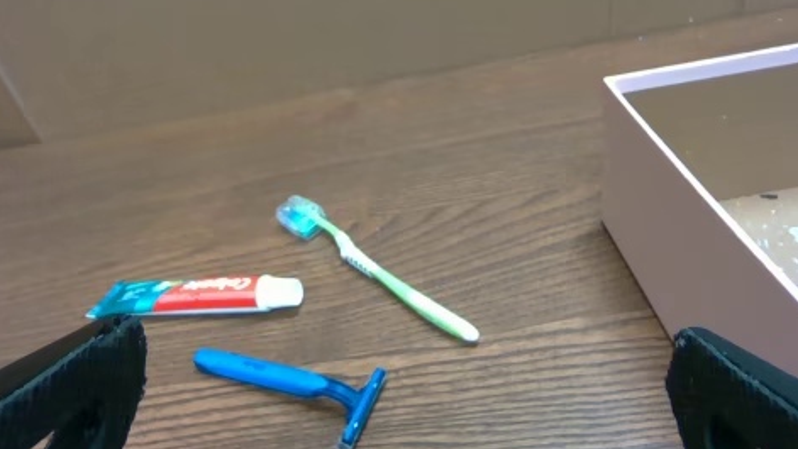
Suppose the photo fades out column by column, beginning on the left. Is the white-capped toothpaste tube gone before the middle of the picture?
yes
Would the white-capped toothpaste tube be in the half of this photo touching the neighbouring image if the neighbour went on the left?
yes
